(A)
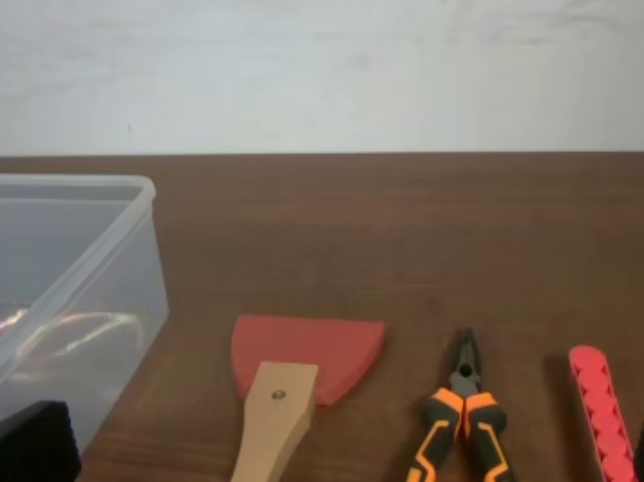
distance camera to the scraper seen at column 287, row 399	31.6 centimeters
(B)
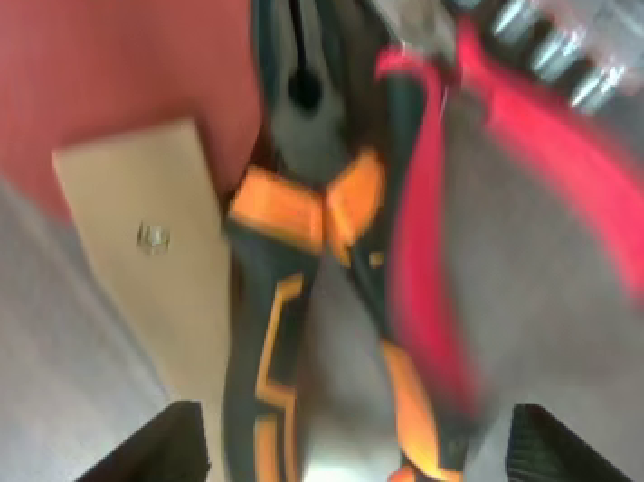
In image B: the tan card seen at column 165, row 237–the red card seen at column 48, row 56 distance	5.0 centimeters
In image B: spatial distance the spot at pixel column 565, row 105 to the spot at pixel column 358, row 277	6.4 centimeters
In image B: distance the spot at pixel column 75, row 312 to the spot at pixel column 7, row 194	3.8 centimeters
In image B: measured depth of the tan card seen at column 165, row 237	14.1 centimeters
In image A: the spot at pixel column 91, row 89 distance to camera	65.5 centimeters
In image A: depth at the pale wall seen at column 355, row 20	55.8 centimeters
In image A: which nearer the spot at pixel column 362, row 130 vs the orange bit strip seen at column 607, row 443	the orange bit strip seen at column 607, row 443
